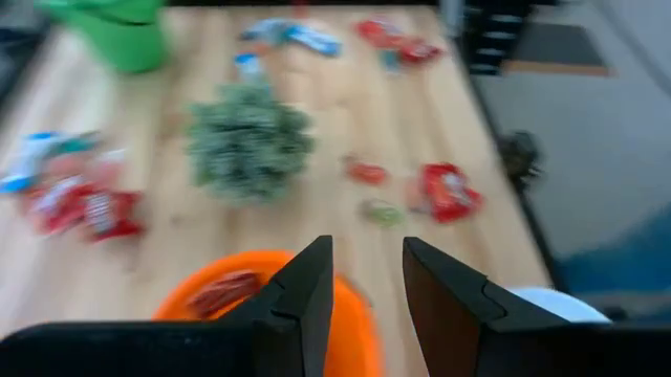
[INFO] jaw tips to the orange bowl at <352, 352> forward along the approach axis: 104 millimeters
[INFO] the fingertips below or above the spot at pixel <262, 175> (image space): below
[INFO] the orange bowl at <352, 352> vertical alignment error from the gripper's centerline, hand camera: 147 millimeters down
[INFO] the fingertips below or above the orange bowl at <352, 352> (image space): above
